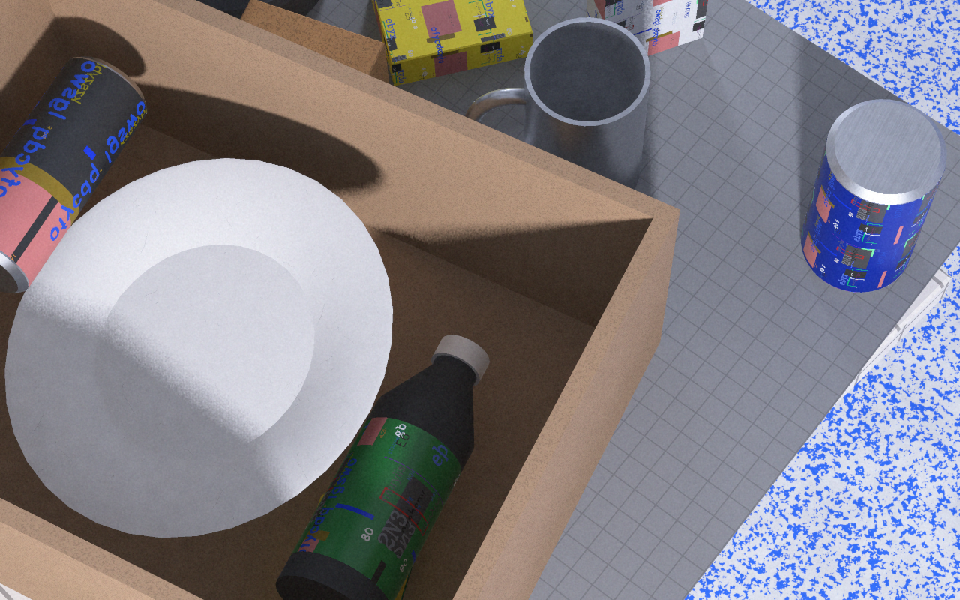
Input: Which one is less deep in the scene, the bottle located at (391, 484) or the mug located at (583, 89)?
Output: the bottle
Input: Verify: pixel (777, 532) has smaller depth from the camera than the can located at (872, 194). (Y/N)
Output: N
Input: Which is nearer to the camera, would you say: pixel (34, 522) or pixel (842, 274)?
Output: pixel (34, 522)
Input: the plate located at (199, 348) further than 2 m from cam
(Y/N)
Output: N
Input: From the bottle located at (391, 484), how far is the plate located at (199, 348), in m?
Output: 0.131 m
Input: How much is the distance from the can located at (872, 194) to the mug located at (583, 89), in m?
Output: 0.210 m
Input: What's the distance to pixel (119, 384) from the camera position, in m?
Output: 1.120 m
